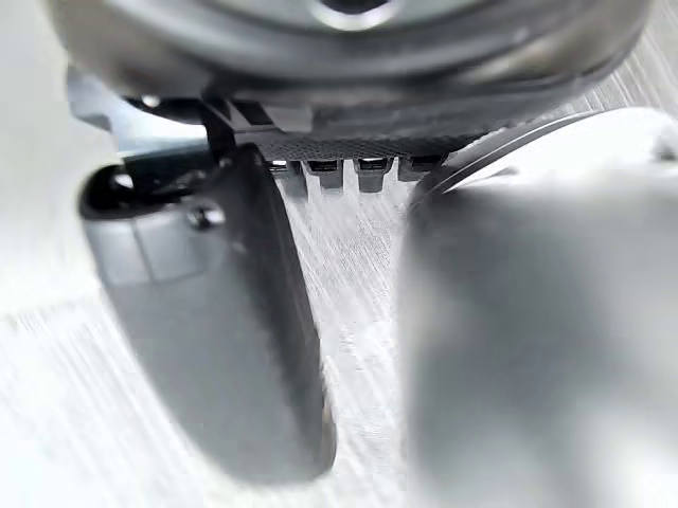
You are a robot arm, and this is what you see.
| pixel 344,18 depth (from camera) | 38 mm |
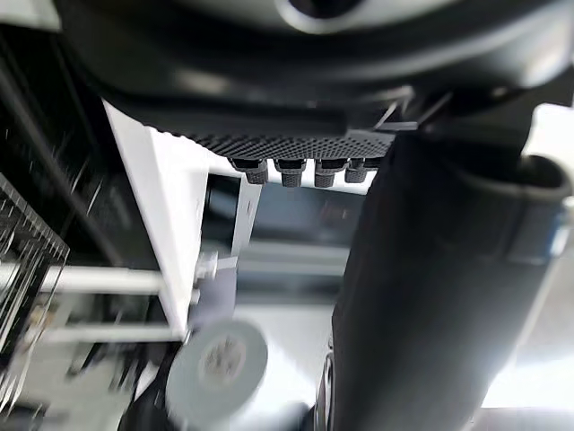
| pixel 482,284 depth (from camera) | 48 mm |
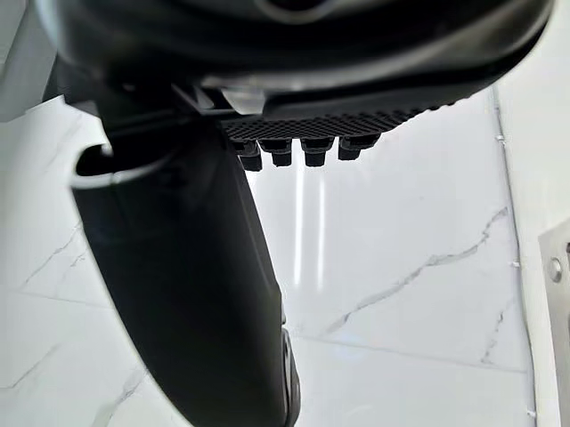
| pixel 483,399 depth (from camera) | 404 mm |
